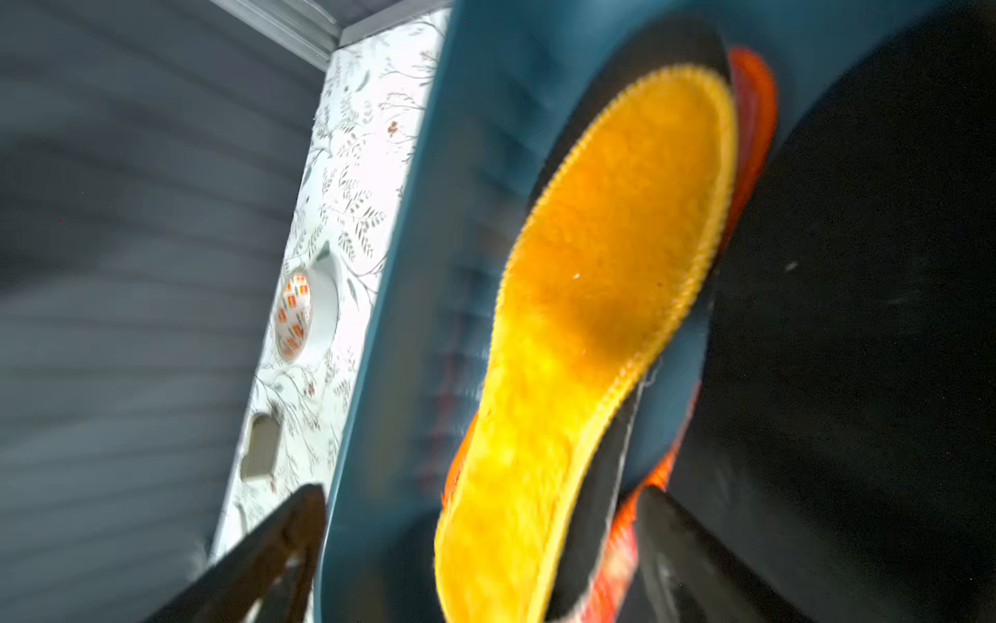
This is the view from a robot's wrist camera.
If you crop this photo a little at a time from the top edge, which of the black insole @ <835, 470> or the fuzzy orange-yellow insole @ <613, 249> gets cut off first?
The fuzzy orange-yellow insole.
Which side of the black insole @ <835, 470>, right or left, should a spoon go if it must sit between the black insole @ <835, 470> and the fuzzy orange-yellow insole @ <613, 249> in the picture?
Left.
If the camera were level and pointing due north, would the black insole @ <835, 470> be toward the east or west?
East.
